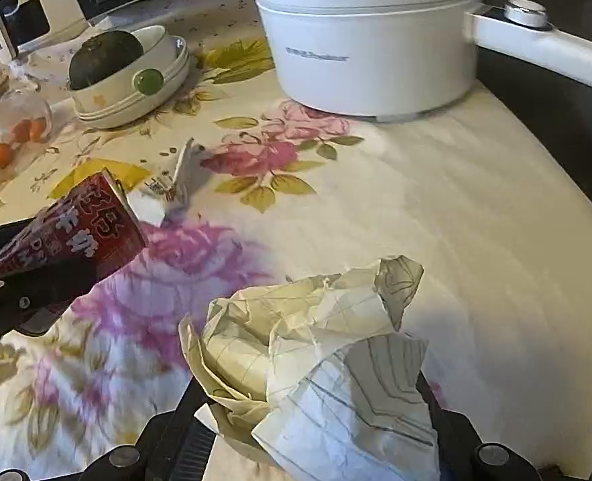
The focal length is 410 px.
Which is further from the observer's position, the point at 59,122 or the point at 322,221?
the point at 59,122

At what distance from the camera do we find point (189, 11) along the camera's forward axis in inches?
20.48

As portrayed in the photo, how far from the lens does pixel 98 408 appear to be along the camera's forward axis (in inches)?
9.45

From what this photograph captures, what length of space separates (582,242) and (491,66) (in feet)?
1.60

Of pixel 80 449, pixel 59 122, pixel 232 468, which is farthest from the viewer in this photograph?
pixel 59 122

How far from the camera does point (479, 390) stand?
7.90 inches

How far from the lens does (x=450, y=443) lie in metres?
0.08

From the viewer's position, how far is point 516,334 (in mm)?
216

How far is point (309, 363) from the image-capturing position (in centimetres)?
9.1

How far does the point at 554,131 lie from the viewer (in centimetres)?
46.4

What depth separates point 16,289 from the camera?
13.5 centimetres

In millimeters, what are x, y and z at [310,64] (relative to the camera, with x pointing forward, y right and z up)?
(347, 12, 158)

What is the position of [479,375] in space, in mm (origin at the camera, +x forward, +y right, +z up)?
(207, 103, -74)

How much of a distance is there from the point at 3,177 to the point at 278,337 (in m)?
0.59

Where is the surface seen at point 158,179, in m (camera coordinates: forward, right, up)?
(0.364, -0.126, 0.058)

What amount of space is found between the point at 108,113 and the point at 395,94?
0.33 meters

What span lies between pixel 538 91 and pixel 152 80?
496 mm

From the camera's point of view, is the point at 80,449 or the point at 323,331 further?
the point at 80,449

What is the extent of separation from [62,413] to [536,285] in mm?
339

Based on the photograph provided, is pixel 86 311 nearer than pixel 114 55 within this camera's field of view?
Yes

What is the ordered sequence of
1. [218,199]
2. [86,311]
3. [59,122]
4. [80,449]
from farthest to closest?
1. [59,122]
2. [218,199]
3. [86,311]
4. [80,449]

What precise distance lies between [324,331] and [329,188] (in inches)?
9.51

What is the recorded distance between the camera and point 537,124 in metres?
0.50
